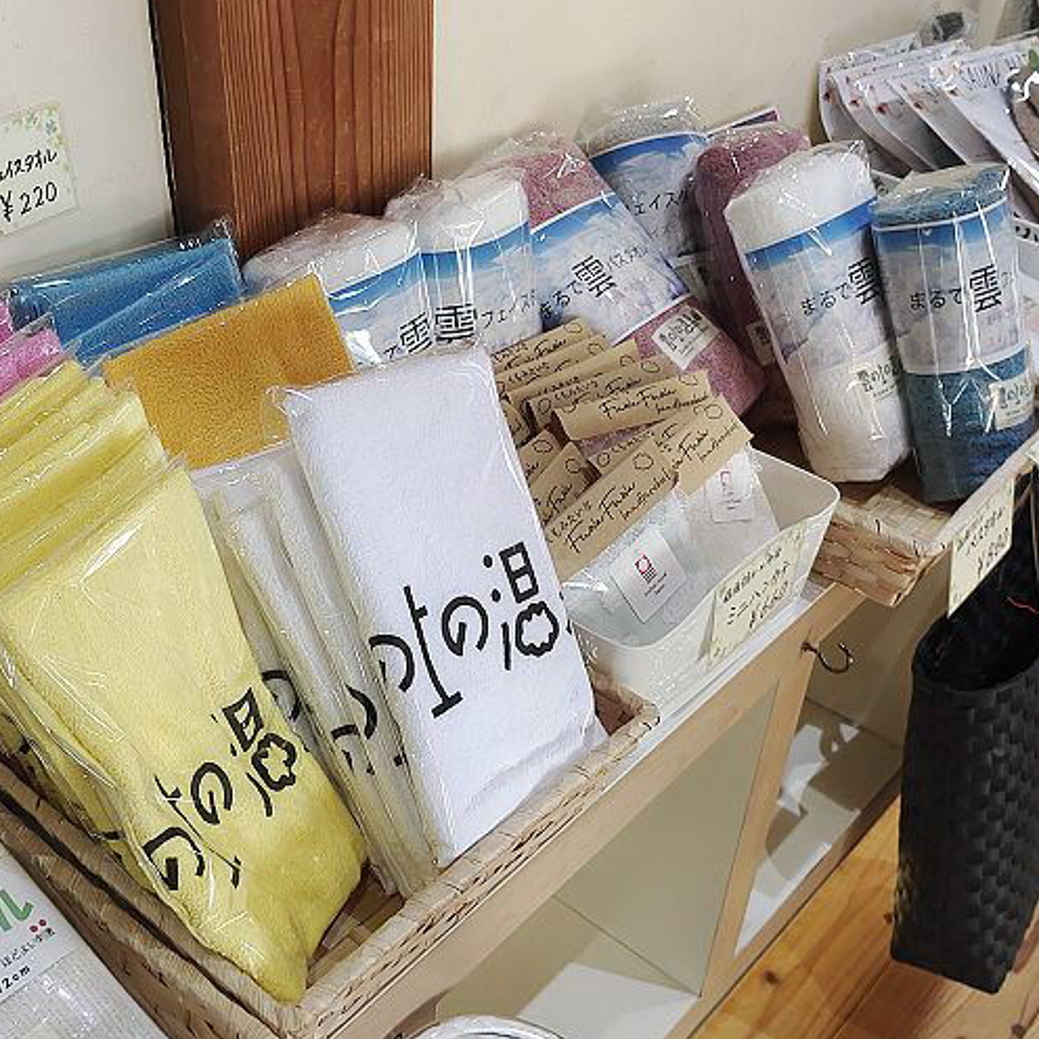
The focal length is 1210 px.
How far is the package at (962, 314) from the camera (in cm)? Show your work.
Edges: (924, 173), (972, 493)
Real size ≈ 21.6 cm
Apparent size = sqrt((972 - 924)^2 + (493 - 173)^2) = 324 px
Depth = focal length * real size / apparent size = 1210 * 21.6 / 324 = 80.7 cm
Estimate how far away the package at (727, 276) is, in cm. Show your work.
Edges: (786, 124), (755, 364)
Real size ≈ 18.0 cm
Apparent size = sqrt((786 - 755)^2 + (364 - 124)^2) = 242 px
Depth = focal length * real size / apparent size = 1210 * 18.0 / 242 = 90.0 cm
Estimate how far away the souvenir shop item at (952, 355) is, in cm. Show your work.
Edges: (922, 173), (971, 496)
Real size ≈ 21.8 cm
Apparent size = sqrt((971 - 922)^2 + (496 - 173)^2) = 327 px
Depth = focal length * real size / apparent size = 1210 * 21.8 / 327 = 80.7 cm
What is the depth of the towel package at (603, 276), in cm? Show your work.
Edges: (516, 138), (738, 416)
Real size ≈ 24.3 cm
Apparent size = sqrt((738 - 516)^2 + (416 - 138)^2) = 356 px
Depth = focal length * real size / apparent size = 1210 * 24.3 / 356 = 82.6 cm
